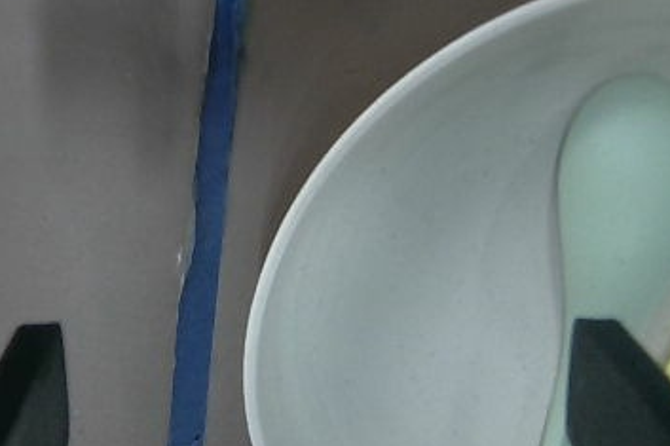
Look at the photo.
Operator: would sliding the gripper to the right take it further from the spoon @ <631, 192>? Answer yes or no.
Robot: No
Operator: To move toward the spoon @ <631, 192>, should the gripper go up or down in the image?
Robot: Up
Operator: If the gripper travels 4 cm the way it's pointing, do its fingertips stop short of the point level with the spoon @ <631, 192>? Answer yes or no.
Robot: Yes
